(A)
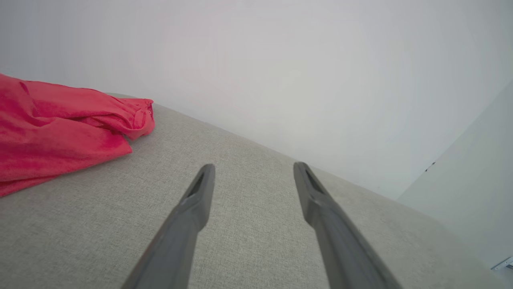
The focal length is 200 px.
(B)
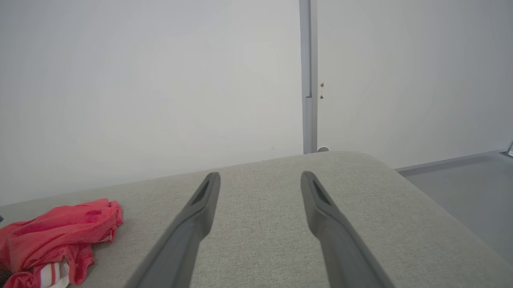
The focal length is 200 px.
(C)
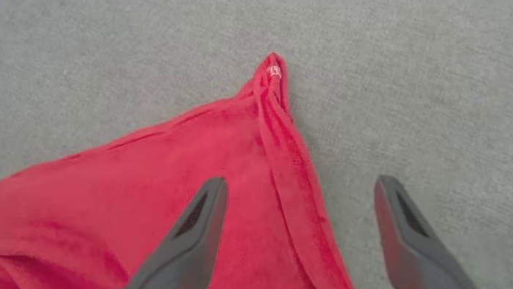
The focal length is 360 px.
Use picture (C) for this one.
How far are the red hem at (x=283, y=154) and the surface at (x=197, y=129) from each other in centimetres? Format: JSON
{"estimate_cm": 6.1}

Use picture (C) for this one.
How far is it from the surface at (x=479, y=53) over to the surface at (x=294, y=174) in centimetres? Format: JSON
{"estimate_cm": 14.3}

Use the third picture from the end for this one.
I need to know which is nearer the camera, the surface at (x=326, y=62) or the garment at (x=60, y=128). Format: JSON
{"estimate": "garment at (x=60, y=128)"}

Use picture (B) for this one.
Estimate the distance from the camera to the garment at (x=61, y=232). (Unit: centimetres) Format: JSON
{"estimate_cm": 23.2}

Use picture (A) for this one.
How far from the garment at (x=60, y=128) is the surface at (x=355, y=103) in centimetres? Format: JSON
{"estimate_cm": 68.3}

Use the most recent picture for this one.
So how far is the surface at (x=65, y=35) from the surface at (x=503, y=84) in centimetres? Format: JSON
{"estimate_cm": 31.8}

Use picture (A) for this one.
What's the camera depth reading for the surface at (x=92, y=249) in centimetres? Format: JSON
{"estimate_cm": 17.6}

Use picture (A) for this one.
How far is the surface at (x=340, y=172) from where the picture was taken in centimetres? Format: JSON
{"estimate_cm": 74.0}

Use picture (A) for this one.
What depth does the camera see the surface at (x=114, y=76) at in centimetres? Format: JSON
{"estimate_cm": 58.9}

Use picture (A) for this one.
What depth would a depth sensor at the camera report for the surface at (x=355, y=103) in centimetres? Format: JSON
{"estimate_cm": 62.1}

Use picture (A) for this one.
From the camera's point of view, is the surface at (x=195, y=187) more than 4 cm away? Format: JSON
{"estimate": true}

